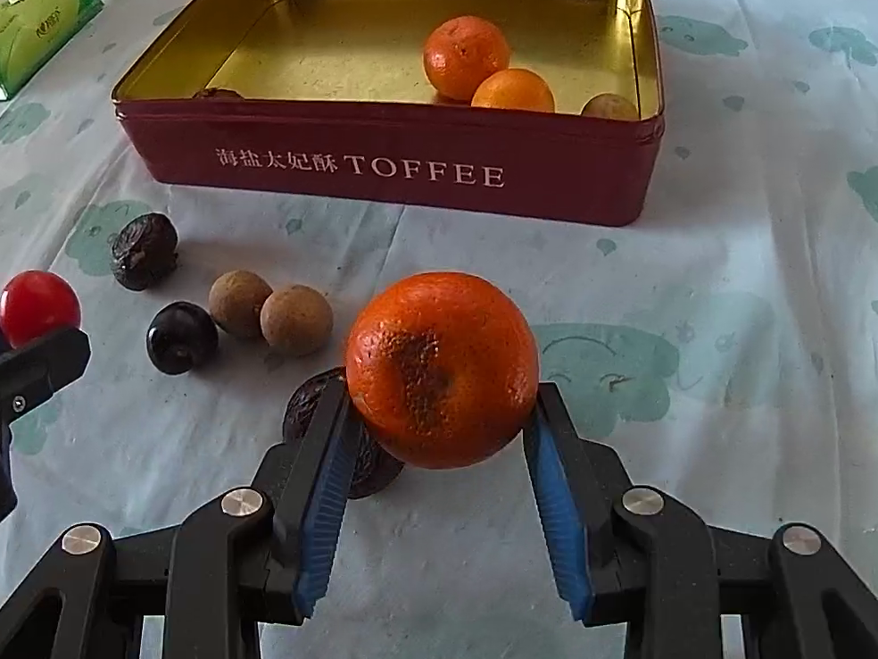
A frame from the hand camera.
A cursor meant for the orange located at column 440, row 354 was placed on the small brown fruit located at column 236, row 297 by mistake. Which direction, as seen in this photo, corrects it: right or left?
1) right
2) left
1
From the camera's view, a person staring at the small brown fruit located at column 236, row 297 hears 'look at the orange located at column 440, row 354'. Which way do they turn, left or right?
1) left
2) right
2
Does a rightward nudge carry the dark round fruit located at column 182, row 337 toward the centre or away from the centre of the image?
1) toward the centre
2) away from the centre
1
To drag the dark round fruit located at column 182, row 337 away from the centre of the photo, which way should it be pulled, right or left?
1) left
2) right
1
